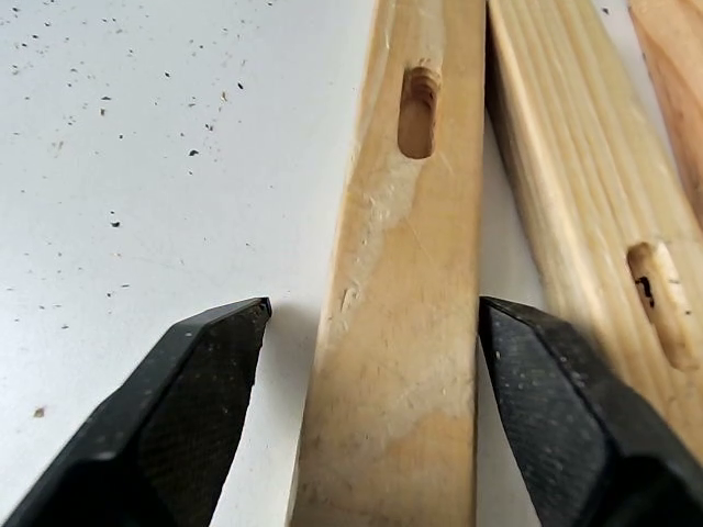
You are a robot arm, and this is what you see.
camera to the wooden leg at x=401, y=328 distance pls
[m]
0.080 meters
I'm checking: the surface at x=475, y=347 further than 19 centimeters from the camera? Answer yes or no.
No
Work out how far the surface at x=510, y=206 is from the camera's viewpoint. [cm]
11.8 centimeters
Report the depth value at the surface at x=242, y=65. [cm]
12.2 centimeters
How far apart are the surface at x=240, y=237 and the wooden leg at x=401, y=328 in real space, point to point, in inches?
2.5 inches
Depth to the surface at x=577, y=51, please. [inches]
4.3 inches
